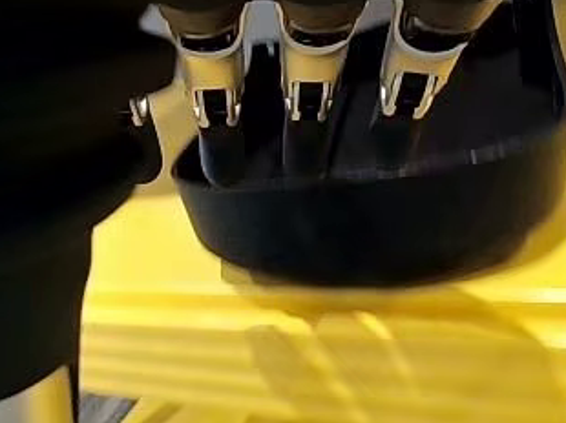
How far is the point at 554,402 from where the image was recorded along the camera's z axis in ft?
0.511

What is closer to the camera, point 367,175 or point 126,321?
point 367,175

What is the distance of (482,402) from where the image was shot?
0.548 ft

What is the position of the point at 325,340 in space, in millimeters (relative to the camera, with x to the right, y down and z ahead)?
(14, 43, 186)

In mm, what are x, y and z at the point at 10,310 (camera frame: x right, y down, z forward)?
(-29, 11, 61)

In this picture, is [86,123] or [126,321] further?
[126,321]

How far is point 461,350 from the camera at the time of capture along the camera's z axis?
16.5 centimetres

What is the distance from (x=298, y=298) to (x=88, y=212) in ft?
0.471

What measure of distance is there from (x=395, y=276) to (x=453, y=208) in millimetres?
28

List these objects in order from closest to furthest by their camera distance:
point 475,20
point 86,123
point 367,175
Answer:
point 86,123 < point 475,20 < point 367,175

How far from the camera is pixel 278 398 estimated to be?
20.7cm

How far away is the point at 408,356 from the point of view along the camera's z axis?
0.572 feet

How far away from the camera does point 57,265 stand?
0.064 meters

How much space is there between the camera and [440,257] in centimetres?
17.7

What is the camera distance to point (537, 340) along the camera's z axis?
0.154 metres

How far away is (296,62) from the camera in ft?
0.490

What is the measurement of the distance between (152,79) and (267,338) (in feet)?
0.480

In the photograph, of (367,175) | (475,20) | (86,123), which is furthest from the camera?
(367,175)

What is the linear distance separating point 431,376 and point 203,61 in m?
0.112

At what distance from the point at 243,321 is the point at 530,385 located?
0.096 metres

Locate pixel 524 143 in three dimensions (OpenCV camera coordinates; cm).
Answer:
(6.9, -1.9, 16.6)
